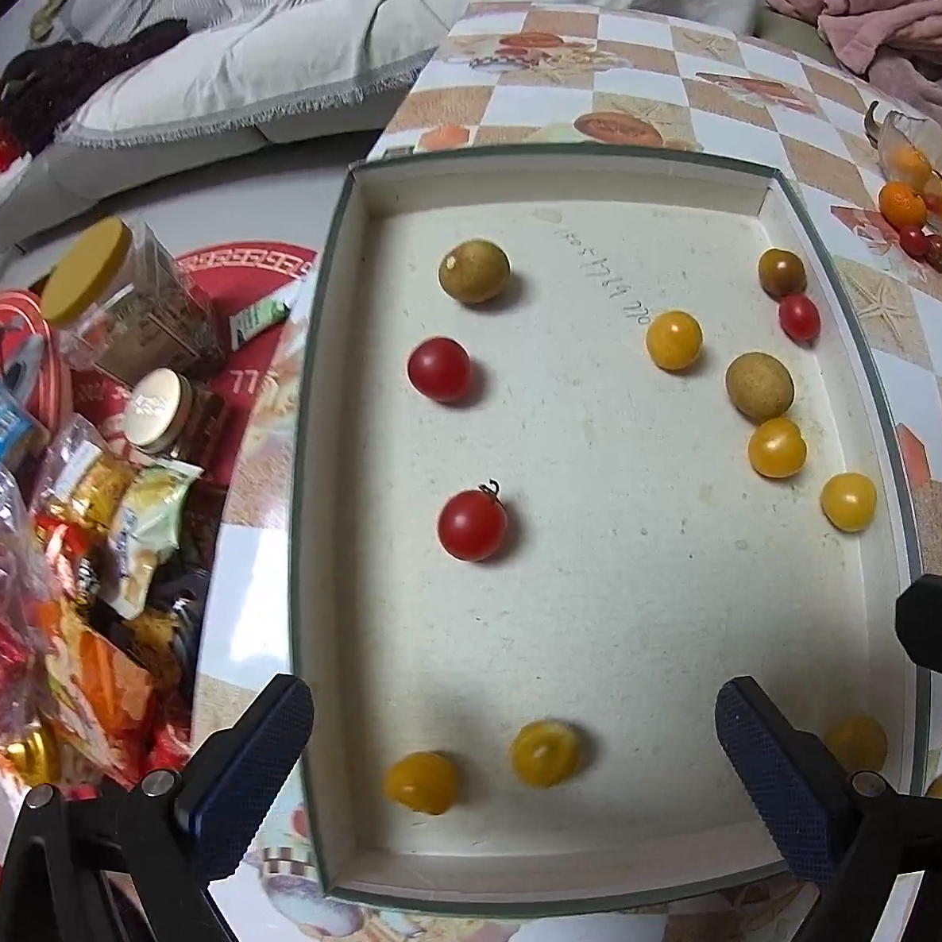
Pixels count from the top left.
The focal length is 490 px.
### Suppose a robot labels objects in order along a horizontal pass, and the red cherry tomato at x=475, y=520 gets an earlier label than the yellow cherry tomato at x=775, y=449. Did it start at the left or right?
Left

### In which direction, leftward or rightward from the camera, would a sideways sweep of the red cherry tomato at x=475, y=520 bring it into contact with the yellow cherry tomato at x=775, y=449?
Rightward

